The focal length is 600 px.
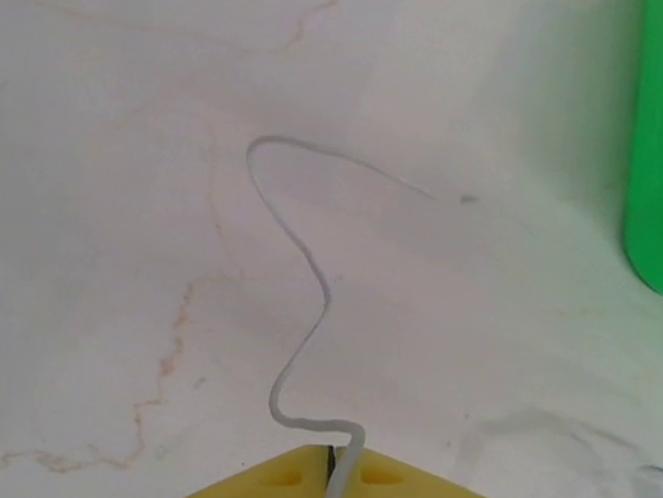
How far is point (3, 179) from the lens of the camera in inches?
11.13

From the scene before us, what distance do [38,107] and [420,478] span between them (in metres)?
0.29

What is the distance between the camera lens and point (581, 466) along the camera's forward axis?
28.7 centimetres

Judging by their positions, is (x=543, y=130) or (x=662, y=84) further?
(x=543, y=130)

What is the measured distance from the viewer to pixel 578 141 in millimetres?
370

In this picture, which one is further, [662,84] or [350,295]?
[662,84]

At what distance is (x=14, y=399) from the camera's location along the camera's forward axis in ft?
0.81

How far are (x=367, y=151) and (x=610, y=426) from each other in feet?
0.62

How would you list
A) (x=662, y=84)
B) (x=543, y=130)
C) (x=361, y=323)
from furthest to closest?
(x=543, y=130), (x=662, y=84), (x=361, y=323)

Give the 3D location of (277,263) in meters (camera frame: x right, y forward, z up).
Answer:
(-0.027, 0.295, -0.007)

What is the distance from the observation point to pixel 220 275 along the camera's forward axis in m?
0.29

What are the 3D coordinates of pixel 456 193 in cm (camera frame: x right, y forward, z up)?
(6.9, 33.5, 3.1)

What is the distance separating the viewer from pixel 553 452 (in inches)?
11.28

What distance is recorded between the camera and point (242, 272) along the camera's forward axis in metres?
0.29

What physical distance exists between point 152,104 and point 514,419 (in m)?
0.24

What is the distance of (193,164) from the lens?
307mm

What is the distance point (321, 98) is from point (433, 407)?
0.18 m

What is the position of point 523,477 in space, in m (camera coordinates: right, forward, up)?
(0.089, 0.278, -0.106)

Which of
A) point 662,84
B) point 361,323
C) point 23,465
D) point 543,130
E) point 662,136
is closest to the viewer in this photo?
point 23,465

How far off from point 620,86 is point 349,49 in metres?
0.18

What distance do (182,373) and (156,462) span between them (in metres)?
0.04

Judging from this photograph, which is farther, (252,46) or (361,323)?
(252,46)

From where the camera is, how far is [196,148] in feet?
1.02
